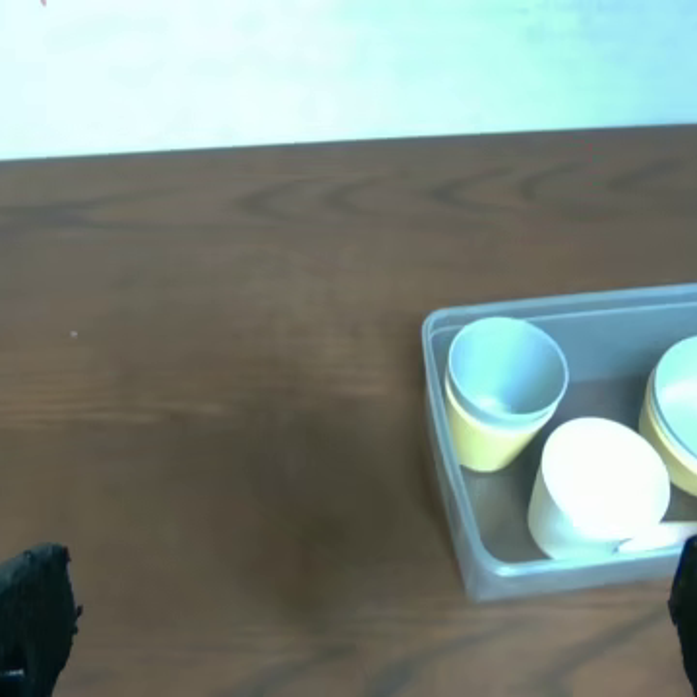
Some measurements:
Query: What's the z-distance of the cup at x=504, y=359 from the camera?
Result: 16.8 inches
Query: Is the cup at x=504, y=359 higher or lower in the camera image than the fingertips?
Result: higher
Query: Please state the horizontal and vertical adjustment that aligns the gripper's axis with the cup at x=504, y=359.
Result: 3.8 inches to the right; 4.8 inches down
